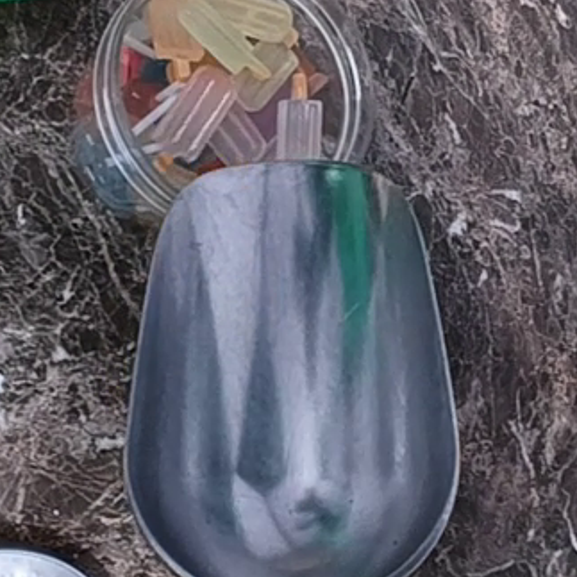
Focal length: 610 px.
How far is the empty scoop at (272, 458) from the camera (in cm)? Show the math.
Physical size ~ 5.6 cm
Edges: (125, 458), (456, 458)
Size in pixels = 456 - 125 = 331 px
Depth = focal length * physical size / size in pixels = 610 * 5.6 / 331 = 10.3 cm
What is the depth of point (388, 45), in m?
0.253
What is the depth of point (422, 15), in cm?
26.0
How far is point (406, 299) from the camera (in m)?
0.111
